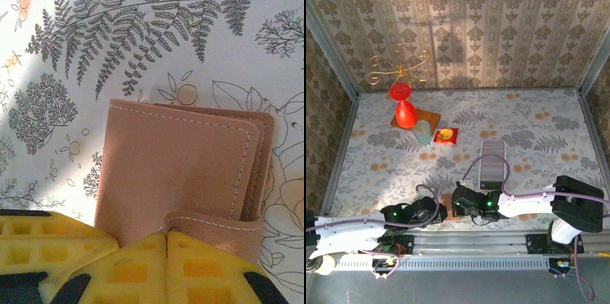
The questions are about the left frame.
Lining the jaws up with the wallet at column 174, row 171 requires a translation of 0 cm right and 2 cm up.
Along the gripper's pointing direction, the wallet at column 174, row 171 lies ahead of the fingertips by 2 cm.
